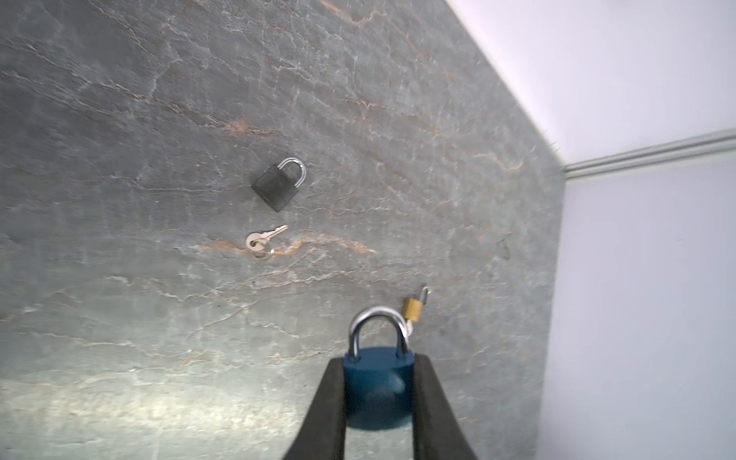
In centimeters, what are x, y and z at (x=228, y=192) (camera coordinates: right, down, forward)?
(-12.7, -2.8, 22.7)

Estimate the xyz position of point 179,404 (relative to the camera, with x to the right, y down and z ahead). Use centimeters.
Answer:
(-15.0, 12.9, 20.0)

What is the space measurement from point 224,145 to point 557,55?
0.58m

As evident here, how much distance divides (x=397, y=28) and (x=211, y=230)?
1.108 feet

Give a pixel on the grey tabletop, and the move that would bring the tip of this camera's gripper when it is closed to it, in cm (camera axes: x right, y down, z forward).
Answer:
(119, 119), offset (-18.6, -12.4, 9.6)

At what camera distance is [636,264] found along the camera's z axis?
543mm

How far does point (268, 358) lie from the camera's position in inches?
9.37

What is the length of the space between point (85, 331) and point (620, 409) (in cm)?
76.9

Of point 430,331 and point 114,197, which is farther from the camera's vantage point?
point 430,331

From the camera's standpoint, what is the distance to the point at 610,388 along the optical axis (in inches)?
19.65

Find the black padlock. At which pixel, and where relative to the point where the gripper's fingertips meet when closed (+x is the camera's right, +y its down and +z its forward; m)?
(275, 187), offset (-0.089, -0.085, 0.145)

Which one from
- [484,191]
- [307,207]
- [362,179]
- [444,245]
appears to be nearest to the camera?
[307,207]

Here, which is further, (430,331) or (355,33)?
(430,331)

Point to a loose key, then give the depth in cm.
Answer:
[263, 239], 23.8 cm

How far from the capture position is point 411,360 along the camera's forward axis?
0.282 feet

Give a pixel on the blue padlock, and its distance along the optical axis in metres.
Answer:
(376, 382), 0.078 metres

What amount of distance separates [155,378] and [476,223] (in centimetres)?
43.1

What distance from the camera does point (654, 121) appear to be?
0.54 m

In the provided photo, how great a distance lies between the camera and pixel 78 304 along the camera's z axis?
0.17m

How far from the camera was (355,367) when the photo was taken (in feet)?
0.27

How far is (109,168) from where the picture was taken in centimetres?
18.5
